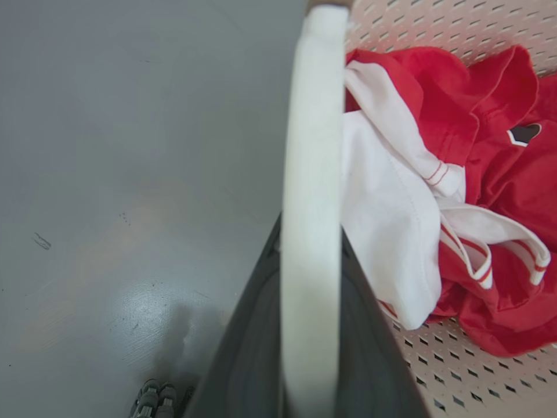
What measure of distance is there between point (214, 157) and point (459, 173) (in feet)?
0.976

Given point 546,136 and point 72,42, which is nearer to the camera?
point 546,136

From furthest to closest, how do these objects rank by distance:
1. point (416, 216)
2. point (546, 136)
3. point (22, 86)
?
point (22, 86)
point (546, 136)
point (416, 216)

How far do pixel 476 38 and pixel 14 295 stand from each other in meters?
0.527

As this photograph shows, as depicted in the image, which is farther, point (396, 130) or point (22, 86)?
point (22, 86)

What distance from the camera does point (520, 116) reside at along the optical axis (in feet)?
0.557

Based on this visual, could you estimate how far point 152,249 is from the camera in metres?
0.382

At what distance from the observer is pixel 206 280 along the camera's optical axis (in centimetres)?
39.5

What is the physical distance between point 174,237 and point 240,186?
10.9cm

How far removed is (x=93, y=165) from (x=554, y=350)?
1.536 ft

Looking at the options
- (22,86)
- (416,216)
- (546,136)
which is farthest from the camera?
(22,86)

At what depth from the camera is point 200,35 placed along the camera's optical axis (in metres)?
0.355

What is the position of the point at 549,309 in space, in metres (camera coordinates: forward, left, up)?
(0.153, -0.160, -0.060)

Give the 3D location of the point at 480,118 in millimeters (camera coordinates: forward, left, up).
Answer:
(174, -132, 60)

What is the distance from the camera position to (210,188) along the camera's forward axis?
0.385m

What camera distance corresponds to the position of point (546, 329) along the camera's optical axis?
0.160 m

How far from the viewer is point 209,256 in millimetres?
393

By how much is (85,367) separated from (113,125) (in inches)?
12.05

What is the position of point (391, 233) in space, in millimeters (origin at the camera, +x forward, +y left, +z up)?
(141, -57, -12)

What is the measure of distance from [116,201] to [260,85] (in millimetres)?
236

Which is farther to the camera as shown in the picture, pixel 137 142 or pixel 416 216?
pixel 137 142

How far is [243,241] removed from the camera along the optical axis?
1.309ft

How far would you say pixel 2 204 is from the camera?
13.44 inches
